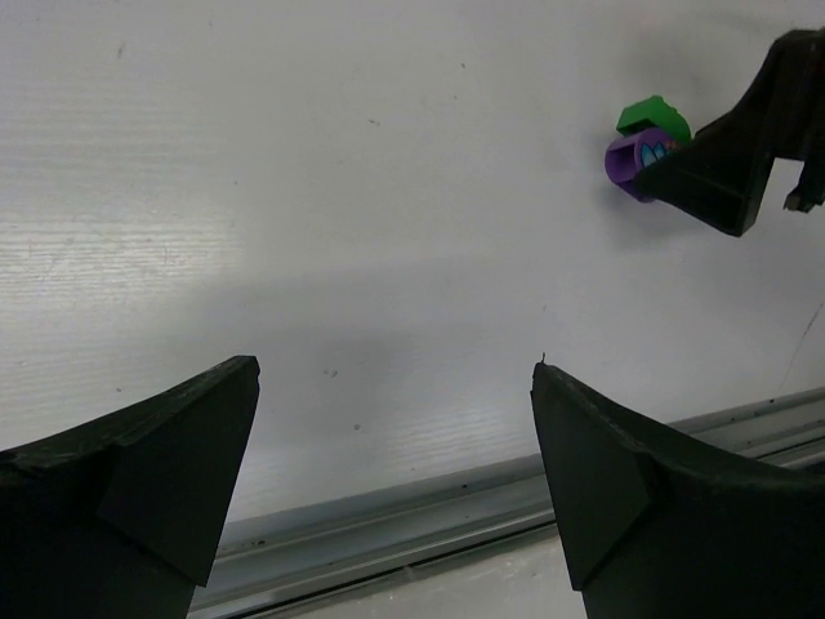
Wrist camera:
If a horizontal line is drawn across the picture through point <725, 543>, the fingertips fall above it.
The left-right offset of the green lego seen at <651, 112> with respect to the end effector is 17.8 centimeters to the right.
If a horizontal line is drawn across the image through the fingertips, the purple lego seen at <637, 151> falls above it.
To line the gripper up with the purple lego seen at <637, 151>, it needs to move 16.6 centimeters to the right.
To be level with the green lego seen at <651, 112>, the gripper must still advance 26.6 centimeters.
